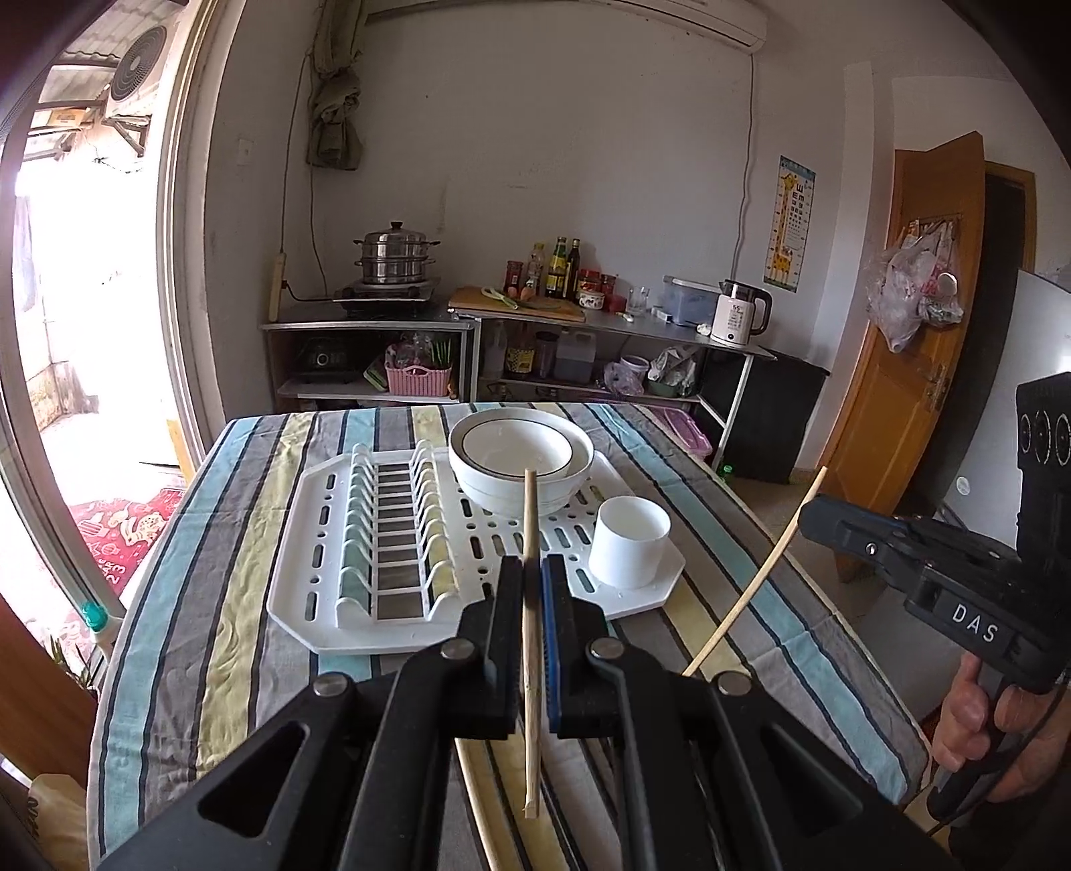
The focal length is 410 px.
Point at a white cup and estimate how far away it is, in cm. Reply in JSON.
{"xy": [630, 524], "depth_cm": 38.0}
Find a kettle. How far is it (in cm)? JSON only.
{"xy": [734, 315], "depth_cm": 126.4}
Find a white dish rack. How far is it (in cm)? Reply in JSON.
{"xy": [385, 549], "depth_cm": 37.7}
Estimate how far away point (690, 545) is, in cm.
44.2
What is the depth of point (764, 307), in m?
1.258
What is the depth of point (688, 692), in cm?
6.9
